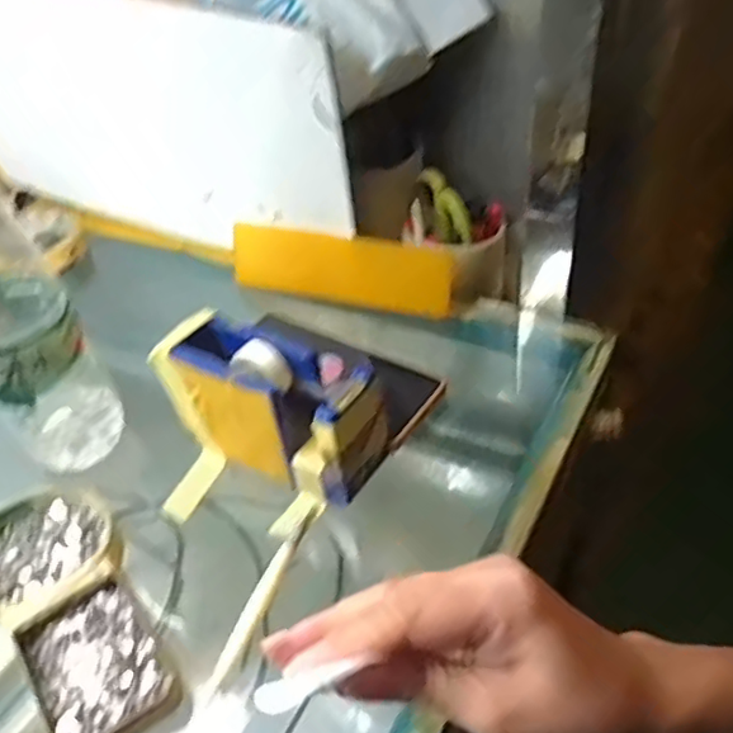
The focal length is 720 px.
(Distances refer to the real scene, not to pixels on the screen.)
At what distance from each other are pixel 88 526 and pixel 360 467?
16.5 cm

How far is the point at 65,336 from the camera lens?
43.0cm

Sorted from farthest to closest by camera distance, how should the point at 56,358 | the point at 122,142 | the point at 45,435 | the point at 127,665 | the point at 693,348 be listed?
the point at 693,348, the point at 122,142, the point at 45,435, the point at 56,358, the point at 127,665

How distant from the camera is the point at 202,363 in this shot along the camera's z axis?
0.427 meters

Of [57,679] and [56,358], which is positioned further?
[56,358]

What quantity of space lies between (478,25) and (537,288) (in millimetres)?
190

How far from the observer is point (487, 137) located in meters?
0.604

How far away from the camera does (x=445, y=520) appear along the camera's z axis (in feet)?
2.694

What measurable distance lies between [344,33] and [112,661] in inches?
17.27

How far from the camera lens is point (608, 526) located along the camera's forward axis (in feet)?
3.820

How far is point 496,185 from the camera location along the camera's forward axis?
62.2 centimetres

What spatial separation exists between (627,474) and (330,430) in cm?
88.2

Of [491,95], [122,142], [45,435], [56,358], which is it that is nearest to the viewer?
[56,358]

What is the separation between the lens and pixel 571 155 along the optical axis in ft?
1.564

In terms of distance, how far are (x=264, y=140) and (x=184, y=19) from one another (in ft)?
0.296

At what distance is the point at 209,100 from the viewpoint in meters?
0.577

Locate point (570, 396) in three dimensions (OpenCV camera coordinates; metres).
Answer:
(0.144, 0.022, 0.499)

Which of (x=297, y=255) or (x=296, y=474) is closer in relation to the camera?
(x=296, y=474)

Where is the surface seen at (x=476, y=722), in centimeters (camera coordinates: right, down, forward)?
(3.8, 12.4, 23.7)

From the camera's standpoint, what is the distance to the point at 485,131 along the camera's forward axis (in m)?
0.601

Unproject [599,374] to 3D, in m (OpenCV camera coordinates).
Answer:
(0.164, 0.006, 0.497)

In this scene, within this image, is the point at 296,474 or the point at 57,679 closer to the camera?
the point at 57,679

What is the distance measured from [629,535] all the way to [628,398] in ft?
0.856
